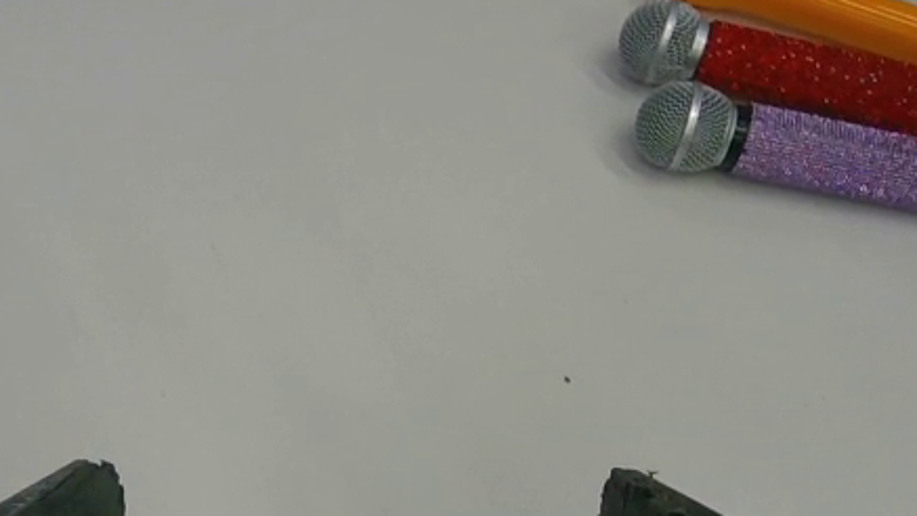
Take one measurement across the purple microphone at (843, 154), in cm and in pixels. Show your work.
Physical size ≈ 3.9 cm
Endpoints: (837, 193), (849, 122)
Apparent size = √((849 - 837)² + (193 - 122)²) = 72 px
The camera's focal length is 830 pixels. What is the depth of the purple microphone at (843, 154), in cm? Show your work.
Distance = focal length × physical size / apparent size = 830 × 3.9 / 72 = 45.0 cm
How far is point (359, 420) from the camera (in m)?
0.418
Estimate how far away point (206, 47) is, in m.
0.554
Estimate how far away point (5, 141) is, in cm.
51.6
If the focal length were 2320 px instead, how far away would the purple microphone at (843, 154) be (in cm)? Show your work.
Distance = focal length × physical size / apparent size = 2320 × 3.9 / 72 = 125.7 cm
